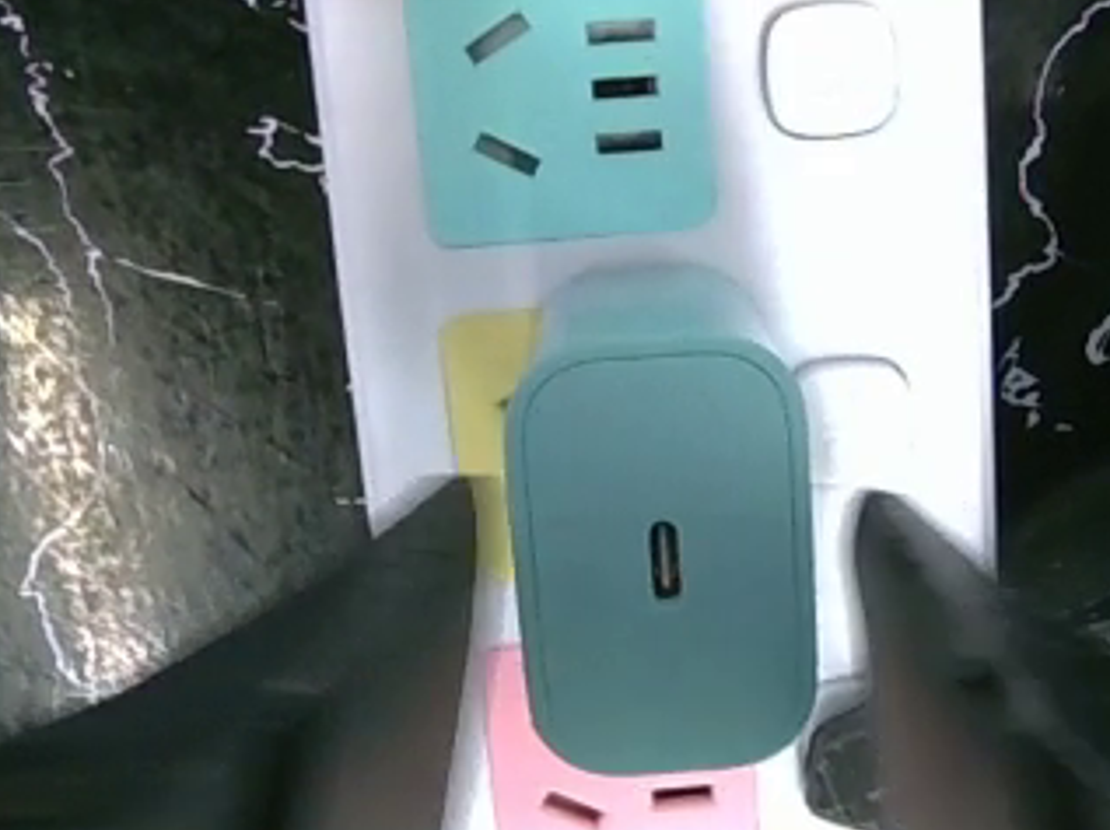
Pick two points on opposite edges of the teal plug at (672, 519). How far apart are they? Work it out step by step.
Actual span ≈ 2.7 cm
Opposite edges: (513, 525), (810, 514)
Span in pixels = √((810 − 513)² + (525 − 514)²) = 297 px
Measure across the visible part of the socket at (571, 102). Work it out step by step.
Actual span ≈ 3.4 cm
Opposite edges: (416, 115), (710, 92)
Span in pixels = √((710 − 416)² + (115 − 92)²) = 295 px
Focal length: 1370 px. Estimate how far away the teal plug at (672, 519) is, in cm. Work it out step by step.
Depth = focal length × actual span / span in pixels = 1370 × 2.7 / 297 = 12.5 cm
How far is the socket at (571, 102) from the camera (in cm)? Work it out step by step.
Depth = focal length × actual span / span in pixels = 1370 × 3.4 / 295 = 15.8 cm
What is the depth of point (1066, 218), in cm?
20.8
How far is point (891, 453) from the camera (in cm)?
17.1
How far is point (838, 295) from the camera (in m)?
0.17
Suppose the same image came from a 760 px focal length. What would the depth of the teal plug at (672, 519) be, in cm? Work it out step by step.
Depth = focal length × actual span / span in pixels = 760 × 2.7 / 297 = 6.9 cm
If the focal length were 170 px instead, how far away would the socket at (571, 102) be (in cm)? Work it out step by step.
Depth = focal length × actual span / span in pixels = 170 × 3.4 / 295 = 2.0 cm
